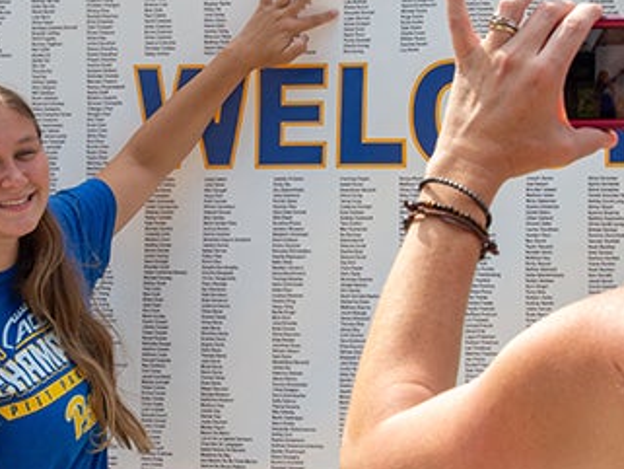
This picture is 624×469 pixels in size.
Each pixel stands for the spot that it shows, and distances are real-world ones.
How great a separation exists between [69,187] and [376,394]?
191cm

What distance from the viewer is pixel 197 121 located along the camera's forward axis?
2975 millimetres

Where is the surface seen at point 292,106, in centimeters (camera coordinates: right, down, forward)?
(-4, -27, 304)

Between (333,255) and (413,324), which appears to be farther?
(333,255)

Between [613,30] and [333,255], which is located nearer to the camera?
[613,30]

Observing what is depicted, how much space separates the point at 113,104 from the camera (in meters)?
3.12

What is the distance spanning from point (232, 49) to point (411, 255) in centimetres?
168

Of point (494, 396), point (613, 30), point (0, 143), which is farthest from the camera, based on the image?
point (0, 143)

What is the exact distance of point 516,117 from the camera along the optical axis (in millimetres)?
1393

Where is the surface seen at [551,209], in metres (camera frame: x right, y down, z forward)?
(0.49, -0.05, 2.99)

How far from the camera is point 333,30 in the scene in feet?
9.91

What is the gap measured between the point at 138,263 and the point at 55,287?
444 millimetres

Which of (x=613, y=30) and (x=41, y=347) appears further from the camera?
(x=41, y=347)

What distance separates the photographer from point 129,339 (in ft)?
10.3

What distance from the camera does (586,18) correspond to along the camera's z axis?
1.40 meters

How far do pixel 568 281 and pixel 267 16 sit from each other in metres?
0.83

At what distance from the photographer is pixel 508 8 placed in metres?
1.42

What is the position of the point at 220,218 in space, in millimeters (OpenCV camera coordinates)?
(-195, -33, 3078)

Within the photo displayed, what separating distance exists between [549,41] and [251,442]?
1.82 meters

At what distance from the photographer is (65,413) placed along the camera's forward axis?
2581 millimetres

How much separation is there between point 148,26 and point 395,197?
0.65m

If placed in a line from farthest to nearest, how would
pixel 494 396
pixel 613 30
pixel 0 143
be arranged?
pixel 0 143 > pixel 613 30 > pixel 494 396

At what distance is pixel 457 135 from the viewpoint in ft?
4.60
